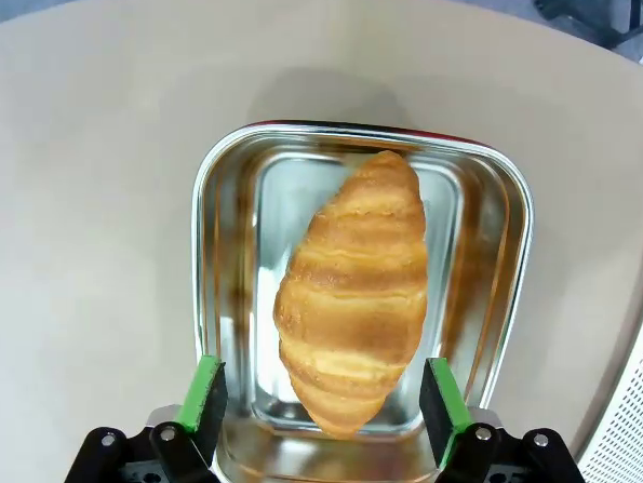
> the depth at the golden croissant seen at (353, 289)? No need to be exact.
6 in
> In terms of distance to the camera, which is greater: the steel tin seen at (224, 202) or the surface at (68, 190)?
The surface at (68, 190)
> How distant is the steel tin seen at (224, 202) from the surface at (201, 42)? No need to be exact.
3 in
